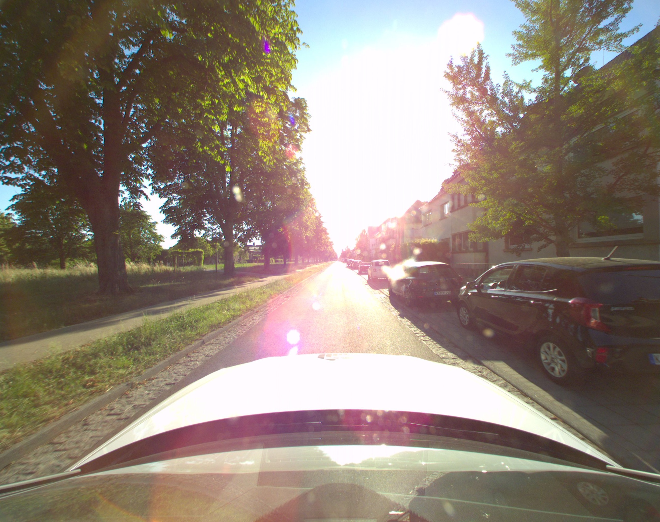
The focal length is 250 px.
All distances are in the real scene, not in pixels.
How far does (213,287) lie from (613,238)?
670 inches

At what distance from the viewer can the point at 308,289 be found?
1353 cm

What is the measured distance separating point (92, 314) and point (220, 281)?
28.9 feet

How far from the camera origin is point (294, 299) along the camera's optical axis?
10360mm

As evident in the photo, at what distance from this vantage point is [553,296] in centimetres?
298

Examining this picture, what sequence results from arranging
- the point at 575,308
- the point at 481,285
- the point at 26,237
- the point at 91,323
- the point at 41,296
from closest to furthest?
the point at 575,308 < the point at 481,285 < the point at 91,323 < the point at 41,296 < the point at 26,237

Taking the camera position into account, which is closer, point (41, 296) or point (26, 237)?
point (41, 296)

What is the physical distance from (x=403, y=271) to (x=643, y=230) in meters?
7.39

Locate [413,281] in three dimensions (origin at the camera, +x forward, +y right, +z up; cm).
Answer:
(778, 247, -68)

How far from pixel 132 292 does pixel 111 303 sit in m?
2.40

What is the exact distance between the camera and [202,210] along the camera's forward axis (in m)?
16.3

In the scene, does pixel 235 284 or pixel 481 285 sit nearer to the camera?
pixel 481 285

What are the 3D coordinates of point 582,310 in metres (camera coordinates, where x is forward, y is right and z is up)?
(2.72, 2.74, -0.55)

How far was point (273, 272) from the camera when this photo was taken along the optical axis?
27.4 metres

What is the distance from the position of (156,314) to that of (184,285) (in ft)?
21.4

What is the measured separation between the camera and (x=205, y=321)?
20.1ft

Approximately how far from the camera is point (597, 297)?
2627mm

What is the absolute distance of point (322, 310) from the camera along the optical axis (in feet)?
25.5

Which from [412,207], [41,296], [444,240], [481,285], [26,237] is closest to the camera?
[481,285]

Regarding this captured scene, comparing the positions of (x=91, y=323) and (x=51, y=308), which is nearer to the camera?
(x=91, y=323)

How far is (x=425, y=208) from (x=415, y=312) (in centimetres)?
2176

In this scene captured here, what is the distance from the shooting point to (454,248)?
18851mm

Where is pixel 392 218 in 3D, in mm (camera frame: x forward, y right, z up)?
(46866, 10880, 7740)
